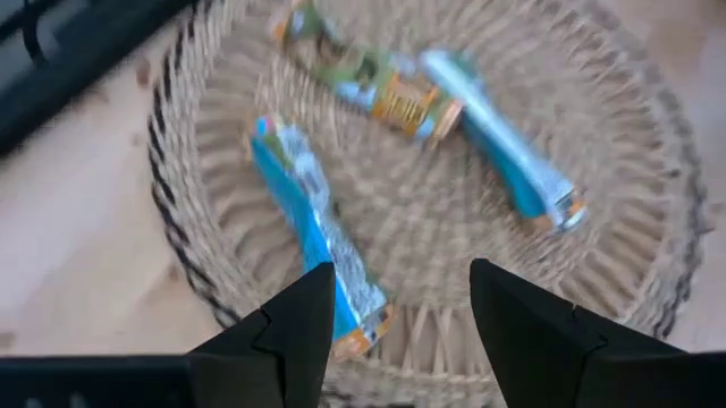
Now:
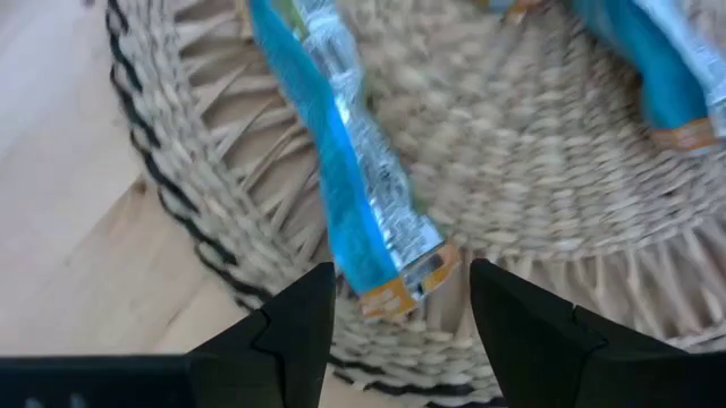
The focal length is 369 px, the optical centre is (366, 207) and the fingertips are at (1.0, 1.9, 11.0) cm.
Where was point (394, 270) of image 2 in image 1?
[355, 322]
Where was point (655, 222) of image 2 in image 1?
[533, 279]
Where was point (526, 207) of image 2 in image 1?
[446, 274]
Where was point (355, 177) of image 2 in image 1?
[326, 257]
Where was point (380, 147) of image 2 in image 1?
[343, 240]
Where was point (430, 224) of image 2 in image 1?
[379, 290]
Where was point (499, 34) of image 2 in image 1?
[421, 156]
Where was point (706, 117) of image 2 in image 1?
[545, 213]
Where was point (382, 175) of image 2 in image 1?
[345, 257]
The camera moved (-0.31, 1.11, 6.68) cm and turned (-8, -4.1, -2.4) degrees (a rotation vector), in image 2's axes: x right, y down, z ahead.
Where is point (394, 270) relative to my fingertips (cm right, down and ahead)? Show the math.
In image 1: (355, 322)
Lens distortion: small
Corrected for the turn = (355, 322) rotated by (8, 4.1, 2.4) degrees = (378, 267)
Parallax in x = 378 - 394 = -16 px
Pixels from centre = 378 - 366 = 12 px
Depth = (focal length * move right - pixels from centre * move ahead) / parallax = (369 * (-0.31) - 12 * 6.68) / (-16) = (-114.39 - 80.16) / (-16) = -194.55 / (-16) = 12.2 cm
Right of the camera = (x - centre x) * depth / focal length = (394 - 366) * 12.2 / 369 = 0.9 cm
Down from the camera = (y - centre y) * depth / focal length = (270 - 207) * 12.2 / 369 = 2.1 cm
Offset = (right, down, depth) - fingertips = (0.9, 2.1, 12.2) - (1.0, 1.9, 11.0) = (-0.1, 0.2, 1.2) cm
Would the fingertips close on that exact spot? maybe
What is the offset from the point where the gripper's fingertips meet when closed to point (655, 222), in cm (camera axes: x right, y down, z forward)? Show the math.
In image 1: (533, 279)
Lens distortion: small
Corrected for the turn = (533, 279) rotated by (8, 4.1, 2.4) degrees = (560, 236)
Parallax in x = 560 - 655 = -95 px
Pixels from centre = 560 - 366 = 194 px
Depth = (focal length * move right - pixels from centre * move ahead) / parallax = (369 * (-0.31) - 194 * 6.68) / (-95) = (-114.39 - 1295.92) / (-95) = -1410.31 / (-95) = 14.8 cm
Right of the camera ≈ 11.8 cm
Down from the camera ≈ 0.6 cm
Offset = (right, down, depth) - fingertips = (11.8, 0.6, 14.8) - (1.0, 1.9, 11.0) = (10.8, -1.3, 3.8) cm
Would the fingertips close on that exact spot? no
